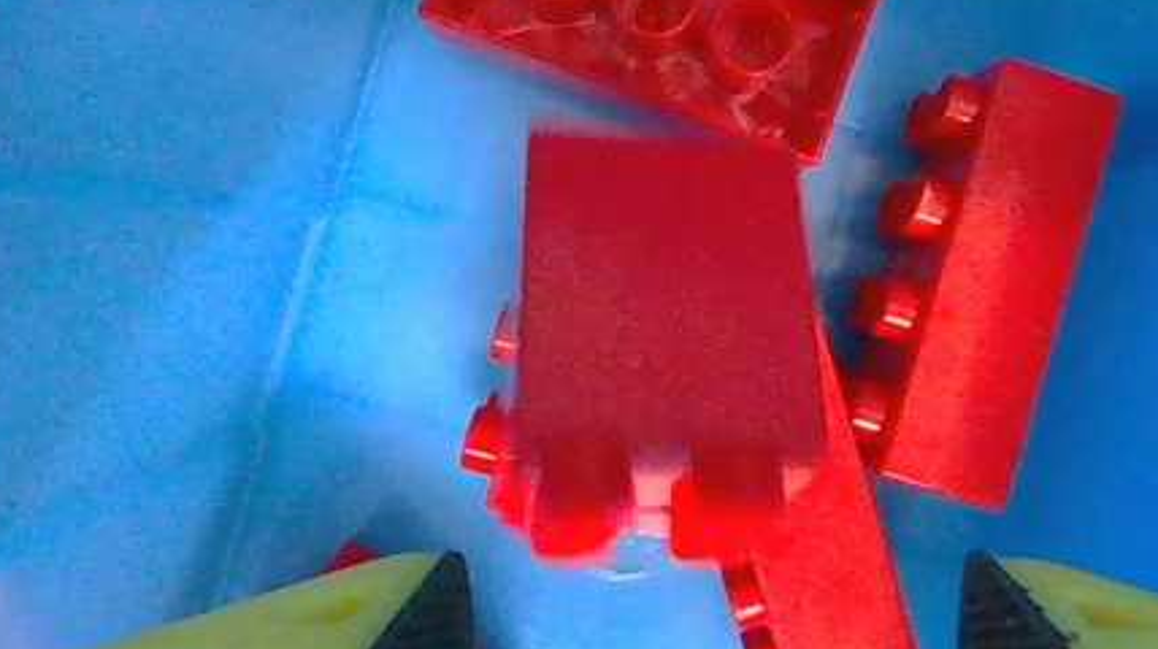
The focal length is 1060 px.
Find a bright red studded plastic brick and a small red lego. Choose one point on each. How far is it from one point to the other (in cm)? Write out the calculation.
Bright red studded plastic brick: pixel (815, 601), depth ≈ 15.0 cm
Small red lego: pixel (664, 415), depth ≈ 11.1 cm
Gap across the image ≈ 3.9 cm
Depth gap = 15.0 - 11.1 = 3.9 cm
Straight-line distance = √(gap across the image² + depth gap²) = √(3.9² + 3.9²) = 5.5 cm
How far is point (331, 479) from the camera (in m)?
0.17
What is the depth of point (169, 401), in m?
0.13
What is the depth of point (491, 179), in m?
0.18
